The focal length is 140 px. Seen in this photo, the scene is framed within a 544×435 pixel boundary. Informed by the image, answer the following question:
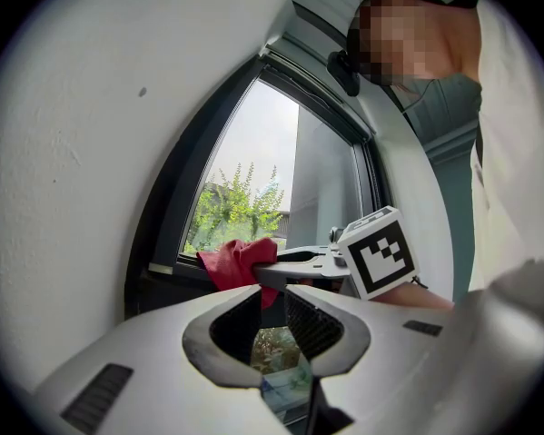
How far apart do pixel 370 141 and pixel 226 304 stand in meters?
0.961

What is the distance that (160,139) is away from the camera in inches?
4.27

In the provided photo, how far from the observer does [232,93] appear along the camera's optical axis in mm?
250

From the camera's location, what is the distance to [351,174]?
2.187ft

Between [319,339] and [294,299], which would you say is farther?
[294,299]

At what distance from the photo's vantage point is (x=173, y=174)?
6.46 inches

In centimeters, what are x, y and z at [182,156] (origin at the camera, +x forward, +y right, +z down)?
(17.0, -13.2, -9.0)

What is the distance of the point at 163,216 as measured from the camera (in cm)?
15.5

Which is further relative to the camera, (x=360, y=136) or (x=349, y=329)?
(x=360, y=136)

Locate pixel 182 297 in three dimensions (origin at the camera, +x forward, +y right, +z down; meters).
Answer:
(0.155, -0.124, 0.111)

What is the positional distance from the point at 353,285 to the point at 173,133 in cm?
25.9

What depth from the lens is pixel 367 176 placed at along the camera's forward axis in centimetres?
58.8

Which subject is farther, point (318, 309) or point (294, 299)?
point (294, 299)

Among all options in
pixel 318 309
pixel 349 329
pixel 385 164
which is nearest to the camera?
pixel 349 329

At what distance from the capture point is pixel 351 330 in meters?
0.043

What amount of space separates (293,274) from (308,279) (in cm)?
1.7

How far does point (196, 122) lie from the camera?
0.178 meters

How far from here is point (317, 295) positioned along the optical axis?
7.7 centimetres

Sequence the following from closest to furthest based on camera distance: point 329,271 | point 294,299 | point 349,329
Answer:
1. point 349,329
2. point 294,299
3. point 329,271

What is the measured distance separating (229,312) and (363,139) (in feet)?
3.061

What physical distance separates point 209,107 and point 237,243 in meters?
0.249

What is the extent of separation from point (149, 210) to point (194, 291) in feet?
0.404

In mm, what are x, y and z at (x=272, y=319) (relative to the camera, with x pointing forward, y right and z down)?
(209, 2, 180)
